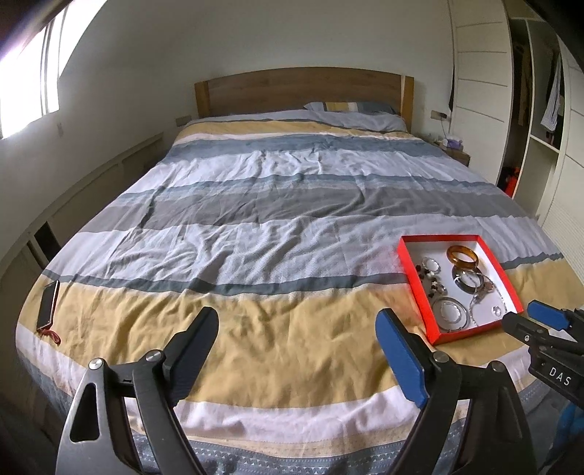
Find the distance between pixel (387,90) and the camera.
That's 4.6 ft.
Find the distance between pixel (112,333) and the camera.
That's 0.9 ft.
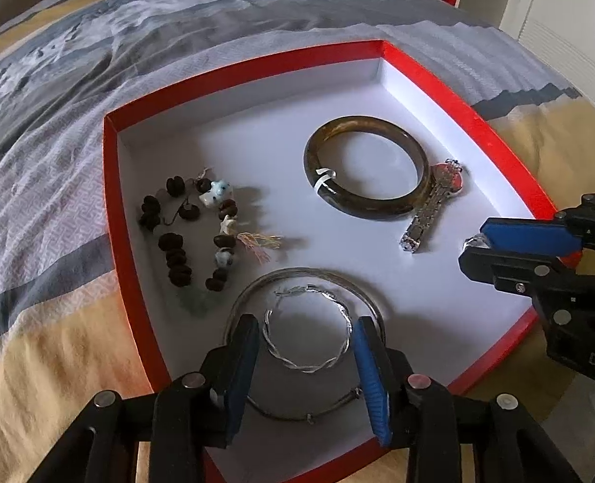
Find the distance between pixel (480,174) and the camera.
That's 0.5 ft.
Find the distance between pixel (344,54) and the camera.
That's 0.6 ft.
